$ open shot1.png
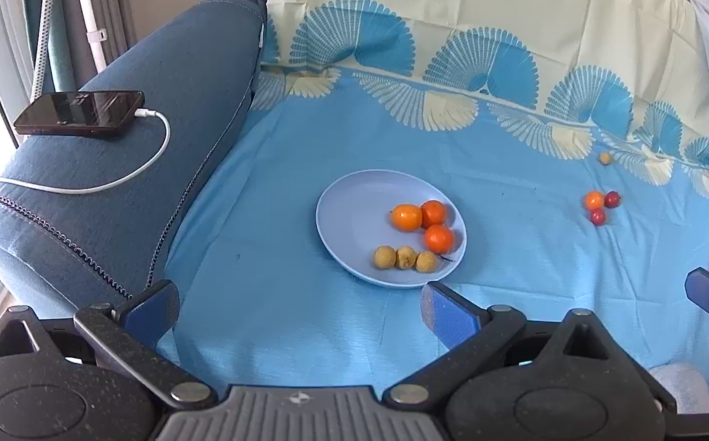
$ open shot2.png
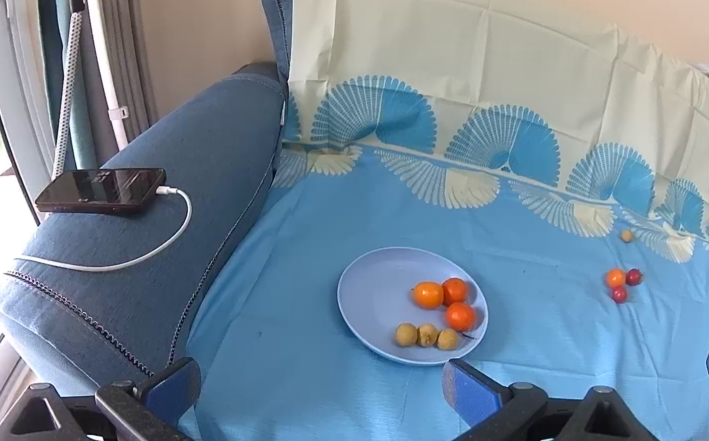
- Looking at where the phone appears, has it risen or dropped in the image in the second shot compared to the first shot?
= dropped
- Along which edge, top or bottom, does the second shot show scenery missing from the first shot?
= top
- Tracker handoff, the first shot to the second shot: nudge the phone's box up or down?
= down
